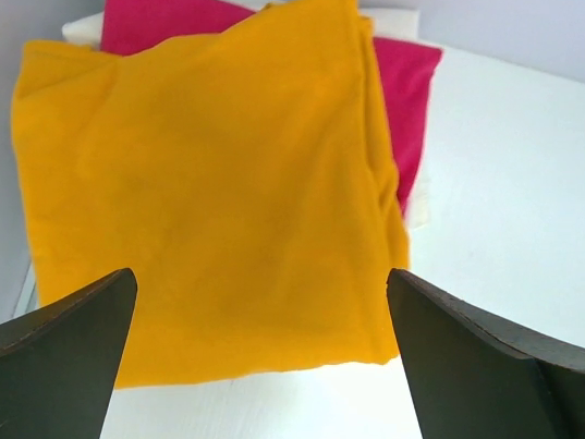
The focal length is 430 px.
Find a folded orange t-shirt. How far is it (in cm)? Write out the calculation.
Pixel: (206, 191)
Edges: (183, 37), (242, 374)
Apparent size = sqrt((242 - 183)**2 + (374 - 37)**2) = 342 px
True size ~ 20.2 cm
Distance from the camera = focal length * true size / apparent size = 430 * 20.2 / 342 = 25.4 cm
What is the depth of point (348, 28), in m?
0.259
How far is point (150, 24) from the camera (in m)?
0.266
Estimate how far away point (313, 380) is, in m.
0.321
